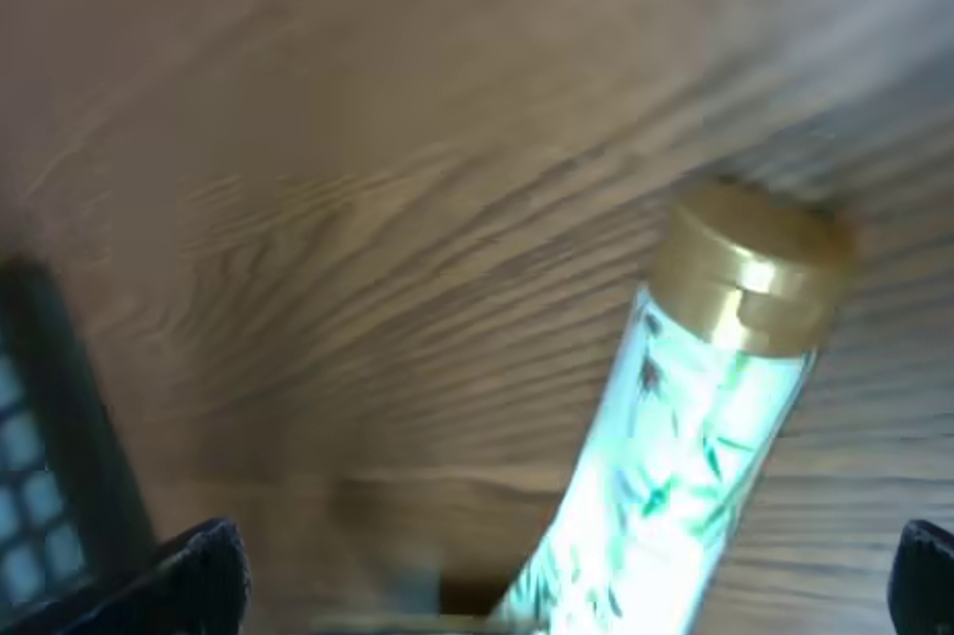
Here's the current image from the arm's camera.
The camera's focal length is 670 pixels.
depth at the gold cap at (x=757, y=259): 0.15 m
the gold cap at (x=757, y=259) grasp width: 0.04 m
